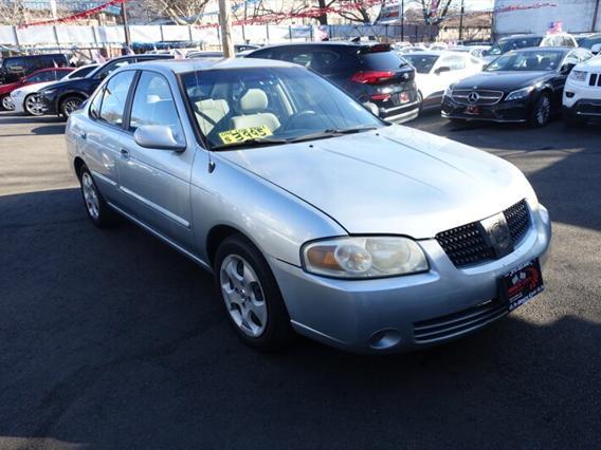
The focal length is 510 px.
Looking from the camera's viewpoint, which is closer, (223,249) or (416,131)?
(223,249)

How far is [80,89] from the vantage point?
13666 millimetres

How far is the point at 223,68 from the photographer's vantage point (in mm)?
3853

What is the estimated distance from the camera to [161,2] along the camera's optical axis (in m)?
38.8

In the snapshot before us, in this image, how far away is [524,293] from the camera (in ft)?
8.90

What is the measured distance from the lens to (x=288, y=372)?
2850 millimetres

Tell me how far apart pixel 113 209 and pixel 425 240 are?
3.34m

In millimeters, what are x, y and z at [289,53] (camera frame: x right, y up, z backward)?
(-196, 3040, -9080)

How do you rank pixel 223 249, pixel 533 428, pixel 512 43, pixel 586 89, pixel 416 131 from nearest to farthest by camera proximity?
pixel 533 428 → pixel 223 249 → pixel 416 131 → pixel 586 89 → pixel 512 43

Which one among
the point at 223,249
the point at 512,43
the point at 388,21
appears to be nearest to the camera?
the point at 223,249

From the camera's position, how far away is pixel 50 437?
8.09 feet

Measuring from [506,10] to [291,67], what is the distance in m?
48.8

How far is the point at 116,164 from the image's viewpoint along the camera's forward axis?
4.26 m

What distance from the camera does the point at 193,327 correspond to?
336cm

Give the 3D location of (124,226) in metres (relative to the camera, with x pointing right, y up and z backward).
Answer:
(-1.82, -0.02, -5.33)

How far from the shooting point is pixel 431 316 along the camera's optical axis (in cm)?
240

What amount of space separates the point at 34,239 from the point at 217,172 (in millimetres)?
3038

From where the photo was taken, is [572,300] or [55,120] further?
[55,120]

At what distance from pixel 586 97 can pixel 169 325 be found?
7538 millimetres

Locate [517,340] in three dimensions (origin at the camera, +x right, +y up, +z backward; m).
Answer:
(1.28, -0.68, -3.01)

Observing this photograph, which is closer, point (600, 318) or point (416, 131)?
point (600, 318)

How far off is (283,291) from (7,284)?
2.72 m

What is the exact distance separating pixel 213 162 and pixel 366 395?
159cm
